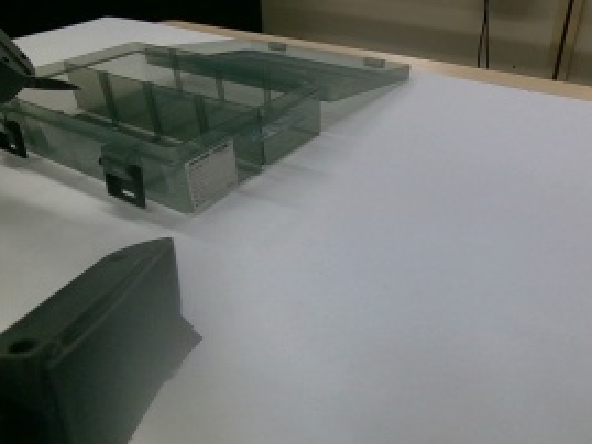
Input: Which would the camera see as farther away: point (291, 165) or point (243, 322)? Use a full sentence.
Output: As for point (291, 165) and point (243, 322), the farther away is point (291, 165).
Input: Which one is farther, camera-wise: the white label at (205, 174) or point (276, 82)? Use a full sentence.
Output: As for the white label at (205, 174) and point (276, 82), the farther away is point (276, 82).
Input: what depth is point (575, 429) at
Use a full sentence.
Output: Point (575, 429) sits 14.4 cm from the camera.
Input: Give me the depth of point (535, 282). Use a full sentence.
Output: Point (535, 282) is at a depth of 20.0 cm.
Input: Which object, point (401, 42) or point (93, 223), has more distance to the camera? Use a full sentence.
Output: Measured from the camera, the farther of point (401, 42) and point (93, 223) is point (401, 42).
